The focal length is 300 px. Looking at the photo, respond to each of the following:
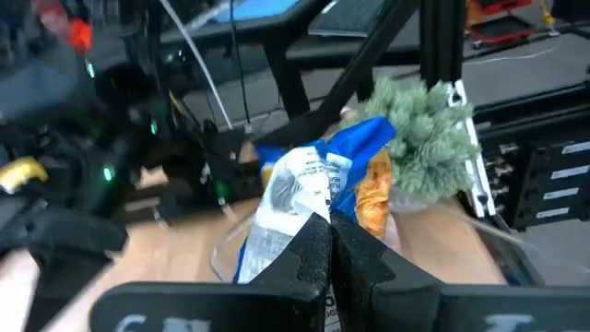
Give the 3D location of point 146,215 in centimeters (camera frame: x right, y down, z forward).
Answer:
(-24.1, 7.4, 47.3)

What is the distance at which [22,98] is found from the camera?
213 mm

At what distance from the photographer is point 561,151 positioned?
0.407m

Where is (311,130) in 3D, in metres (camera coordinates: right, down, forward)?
(0.018, -0.051, 0.395)

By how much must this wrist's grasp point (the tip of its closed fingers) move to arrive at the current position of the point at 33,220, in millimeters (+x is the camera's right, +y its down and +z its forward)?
(-198, 18, 100)

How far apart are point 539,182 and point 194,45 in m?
0.802

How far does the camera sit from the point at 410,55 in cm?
58.5

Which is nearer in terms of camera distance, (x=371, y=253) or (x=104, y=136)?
(x=371, y=253)

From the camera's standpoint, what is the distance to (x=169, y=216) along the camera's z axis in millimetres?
445

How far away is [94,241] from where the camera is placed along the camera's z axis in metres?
0.217

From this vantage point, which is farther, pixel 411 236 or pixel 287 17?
pixel 287 17

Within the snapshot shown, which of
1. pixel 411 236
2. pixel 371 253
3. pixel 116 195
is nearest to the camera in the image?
pixel 371 253

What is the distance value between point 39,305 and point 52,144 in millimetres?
127

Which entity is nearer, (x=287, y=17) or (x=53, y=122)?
(x=53, y=122)

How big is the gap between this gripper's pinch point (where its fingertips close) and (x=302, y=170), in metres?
0.021

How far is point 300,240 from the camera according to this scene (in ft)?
0.259

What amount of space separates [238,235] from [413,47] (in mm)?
477

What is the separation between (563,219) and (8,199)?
707 millimetres

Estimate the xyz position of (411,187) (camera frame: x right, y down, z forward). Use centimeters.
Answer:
(10.4, 1.7, 27.3)

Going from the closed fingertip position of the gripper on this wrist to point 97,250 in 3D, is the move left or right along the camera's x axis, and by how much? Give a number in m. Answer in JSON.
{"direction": "left", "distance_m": 0.159}

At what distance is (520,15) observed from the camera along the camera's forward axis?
201.6cm

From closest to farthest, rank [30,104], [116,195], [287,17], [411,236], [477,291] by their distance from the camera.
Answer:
[477,291], [30,104], [116,195], [411,236], [287,17]

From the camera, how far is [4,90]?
216 millimetres

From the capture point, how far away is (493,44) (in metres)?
1.884

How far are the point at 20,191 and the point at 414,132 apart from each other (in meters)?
0.334

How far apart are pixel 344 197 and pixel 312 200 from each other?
1.6cm

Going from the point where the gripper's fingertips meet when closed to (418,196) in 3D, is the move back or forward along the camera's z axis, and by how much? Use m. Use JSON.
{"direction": "forward", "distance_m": 0.177}
